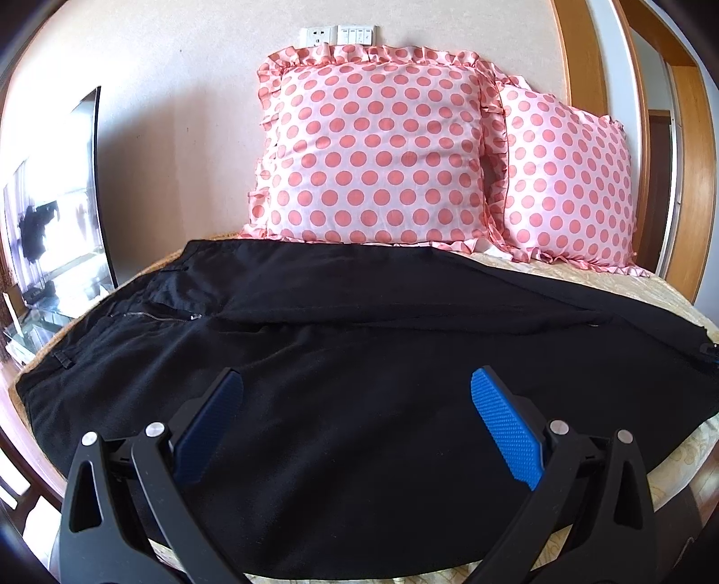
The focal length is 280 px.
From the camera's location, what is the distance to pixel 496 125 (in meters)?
0.447

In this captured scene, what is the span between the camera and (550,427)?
0.061 m

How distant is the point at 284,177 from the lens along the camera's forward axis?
18.02 inches

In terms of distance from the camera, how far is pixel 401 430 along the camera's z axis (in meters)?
0.147

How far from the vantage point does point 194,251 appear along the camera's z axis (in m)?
0.408

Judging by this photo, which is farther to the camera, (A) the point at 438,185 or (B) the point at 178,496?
(A) the point at 438,185

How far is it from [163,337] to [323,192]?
347 millimetres

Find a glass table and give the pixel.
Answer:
(46, 325)

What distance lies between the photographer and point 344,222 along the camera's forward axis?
464 mm

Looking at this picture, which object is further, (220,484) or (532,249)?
(532,249)

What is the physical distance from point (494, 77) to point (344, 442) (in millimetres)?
704

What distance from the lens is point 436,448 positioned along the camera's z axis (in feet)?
0.444

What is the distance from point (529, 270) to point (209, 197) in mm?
720

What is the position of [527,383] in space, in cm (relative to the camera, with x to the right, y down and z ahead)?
(12.7, 6.7, 17.2)

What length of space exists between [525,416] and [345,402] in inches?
4.65

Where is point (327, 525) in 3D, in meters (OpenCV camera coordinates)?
(-0.014, 0.106, 0.093)

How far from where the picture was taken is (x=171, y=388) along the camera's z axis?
0.490 ft

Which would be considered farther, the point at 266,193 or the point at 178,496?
the point at 266,193
